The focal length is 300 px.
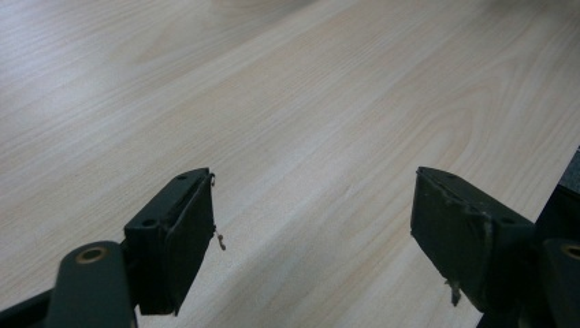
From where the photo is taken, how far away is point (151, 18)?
0.740 feet

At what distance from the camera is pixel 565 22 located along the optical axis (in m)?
0.250

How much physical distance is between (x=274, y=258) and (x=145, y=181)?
0.078m

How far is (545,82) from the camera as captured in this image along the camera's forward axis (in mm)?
209

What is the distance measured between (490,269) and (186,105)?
0.169 m

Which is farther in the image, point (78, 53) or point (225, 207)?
point (78, 53)

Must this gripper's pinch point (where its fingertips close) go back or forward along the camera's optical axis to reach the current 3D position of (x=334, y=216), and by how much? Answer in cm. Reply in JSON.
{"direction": "forward", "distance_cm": 3.4}

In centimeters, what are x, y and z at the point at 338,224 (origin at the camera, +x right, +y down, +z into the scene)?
(2.4, 3.0, 14.5)

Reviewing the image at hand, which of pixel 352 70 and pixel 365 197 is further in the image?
pixel 352 70

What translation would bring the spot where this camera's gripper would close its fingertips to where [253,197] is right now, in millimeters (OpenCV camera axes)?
(-28, 9, 38)

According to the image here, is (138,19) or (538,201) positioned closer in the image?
(538,201)

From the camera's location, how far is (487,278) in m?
0.067

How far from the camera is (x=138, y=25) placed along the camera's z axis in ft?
0.722

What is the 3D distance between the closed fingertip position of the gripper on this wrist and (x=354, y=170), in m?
0.056

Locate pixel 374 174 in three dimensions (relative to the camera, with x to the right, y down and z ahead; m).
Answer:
(0.046, 0.005, 0.162)

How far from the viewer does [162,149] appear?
0.164 meters

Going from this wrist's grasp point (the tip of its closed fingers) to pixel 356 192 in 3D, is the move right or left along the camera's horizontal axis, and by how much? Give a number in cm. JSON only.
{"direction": "right", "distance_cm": 2.5}

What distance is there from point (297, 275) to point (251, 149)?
72mm

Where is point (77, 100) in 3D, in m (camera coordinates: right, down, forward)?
(-0.129, -0.039, 0.179)

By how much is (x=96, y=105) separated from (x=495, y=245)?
0.670 feet

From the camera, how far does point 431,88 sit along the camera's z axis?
20.0cm

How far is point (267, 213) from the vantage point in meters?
0.147

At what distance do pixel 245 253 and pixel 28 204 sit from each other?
0.358 ft

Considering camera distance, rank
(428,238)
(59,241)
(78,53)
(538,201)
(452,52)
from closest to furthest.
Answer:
1. (428,238)
2. (59,241)
3. (538,201)
4. (78,53)
5. (452,52)

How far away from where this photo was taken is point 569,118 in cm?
19.2

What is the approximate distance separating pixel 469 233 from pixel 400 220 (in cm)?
7.9

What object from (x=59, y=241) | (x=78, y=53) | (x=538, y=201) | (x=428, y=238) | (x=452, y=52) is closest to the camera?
(x=428, y=238)
